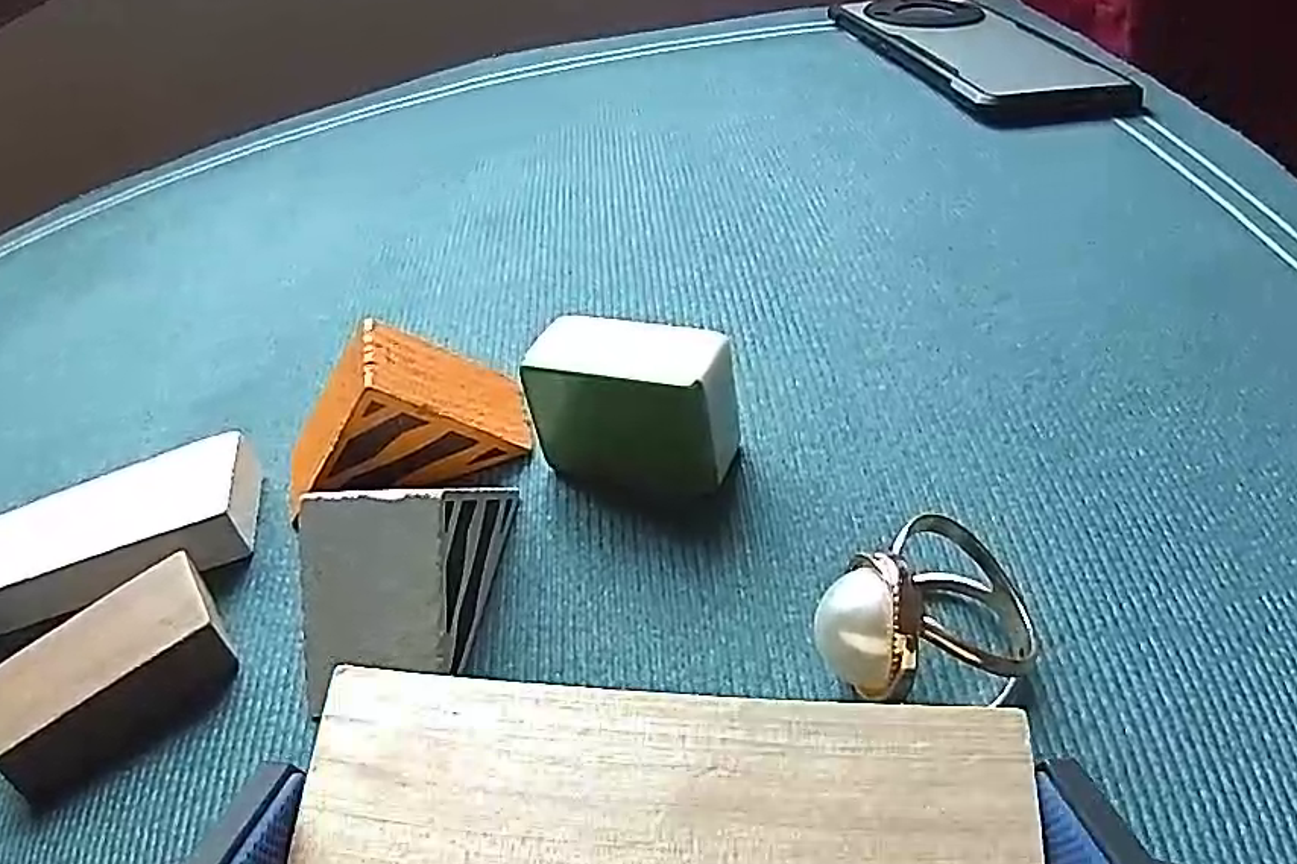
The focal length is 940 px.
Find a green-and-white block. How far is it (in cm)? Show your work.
Position in the image: (631, 404)
Endpoints: (620, 488), (639, 322)
Span in pixels = √((639 - 620)² + (488 - 322)²) = 167 px
Actual span ≈ 3.5 cm
Distance from the camera = focal length · actual span / span in pixels = 940 · 3.5 / 167 = 19.7 cm
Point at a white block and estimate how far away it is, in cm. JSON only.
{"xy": [40, 562], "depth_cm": 18.7}
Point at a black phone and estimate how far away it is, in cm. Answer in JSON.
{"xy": [1010, 75], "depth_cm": 32.6}
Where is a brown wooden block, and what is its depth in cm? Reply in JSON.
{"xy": [123, 664], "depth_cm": 16.3}
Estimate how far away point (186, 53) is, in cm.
55.4
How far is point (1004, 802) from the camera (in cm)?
10.4
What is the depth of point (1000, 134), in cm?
30.7
